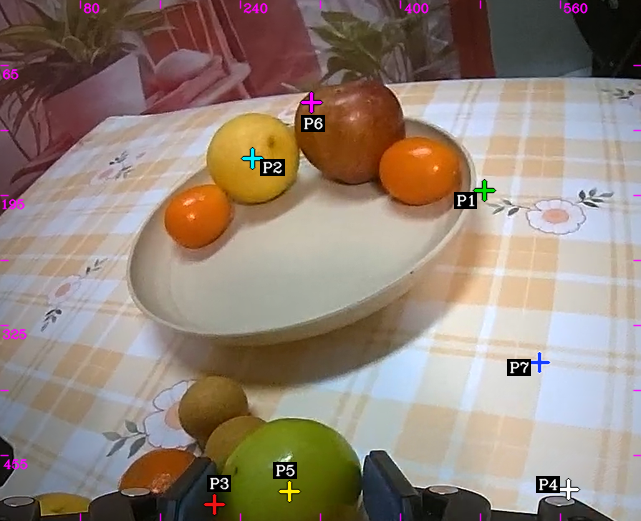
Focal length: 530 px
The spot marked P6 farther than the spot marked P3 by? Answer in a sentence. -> The camera's distance to the spot marked P6 is greater than its distance to the spot marked P3 by 18.5 centimetres.
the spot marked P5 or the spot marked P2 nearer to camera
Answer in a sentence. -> In the depth comparison of the spot marked P5 and the spot marked P2, the closer one is the spot marked P5.
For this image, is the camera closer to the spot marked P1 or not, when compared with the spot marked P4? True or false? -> False
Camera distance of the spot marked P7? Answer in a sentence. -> In this image, the depth of the spot marked P7 is roughly 19.8 centimetres.
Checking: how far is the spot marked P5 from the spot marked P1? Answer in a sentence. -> In the real scene, the spot marked P5 and the spot marked P1 are separated by 22.1 centimetres, point to point.
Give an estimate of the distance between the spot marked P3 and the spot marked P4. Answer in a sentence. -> The distance from the spot marked P3 to the spot marked P4 is 11.7 centimetres.
